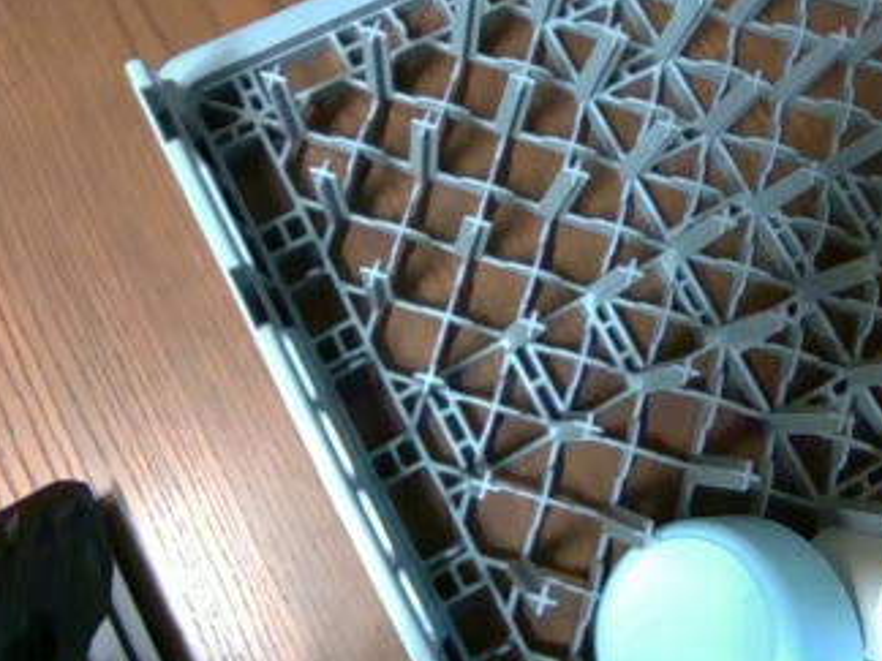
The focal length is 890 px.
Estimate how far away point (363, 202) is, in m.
0.504
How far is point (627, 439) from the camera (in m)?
0.481
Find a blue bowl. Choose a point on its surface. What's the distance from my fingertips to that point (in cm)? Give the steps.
Where the fingertips would meet: at (486, 536), depth ≈ 9.5 cm
Blue bowl: at (720, 618), depth ≈ 37.2 cm
Ahead = object depth - fingertip depth = 37.2 - 9.5 = 27.7 cm
Right of the fingertips ≈ 9.6 cm
Down from the fingertips ≈ 13.3 cm
Total distance = sqrt(ahead^2 + right^2 + down^2) = sqrt(27.7^2 + 9.6^2 + 13.3^2) = 32.2 cm
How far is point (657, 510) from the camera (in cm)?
47.7
